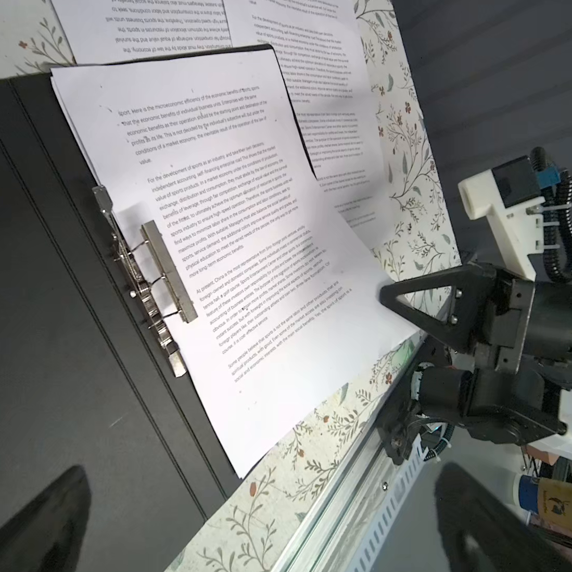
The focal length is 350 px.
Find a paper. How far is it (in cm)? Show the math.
Pixel: (186, 132)
Endpoints: (164, 60), (324, 399)
Span in the image = √((324 − 164)² + (399 − 60)²) = 375 px
Actual span ≈ 31.8 cm
Depth = focal length × actual span ÷ span in the image = 350 × 31.8 ÷ 375 = 29.7 cm
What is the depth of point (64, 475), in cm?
8.7
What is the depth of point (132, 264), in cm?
24.2
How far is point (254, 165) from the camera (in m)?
0.321
